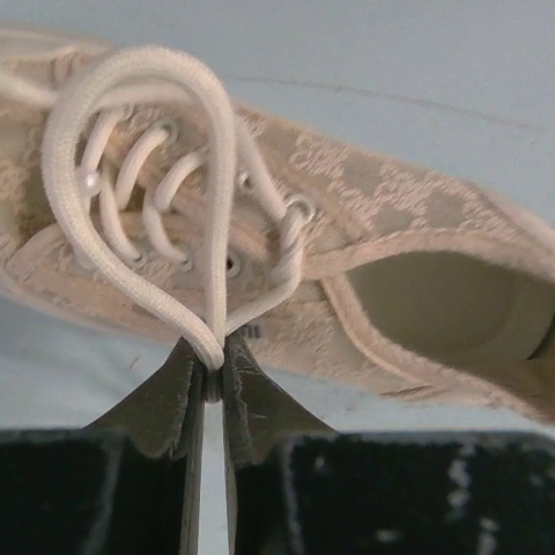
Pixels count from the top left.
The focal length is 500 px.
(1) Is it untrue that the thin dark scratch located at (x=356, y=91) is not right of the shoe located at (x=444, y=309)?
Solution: No.
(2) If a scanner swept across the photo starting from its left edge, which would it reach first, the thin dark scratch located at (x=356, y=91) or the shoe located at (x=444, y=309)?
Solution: The thin dark scratch.
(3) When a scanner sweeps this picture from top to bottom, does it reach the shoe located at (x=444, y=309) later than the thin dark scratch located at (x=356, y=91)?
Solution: Yes.
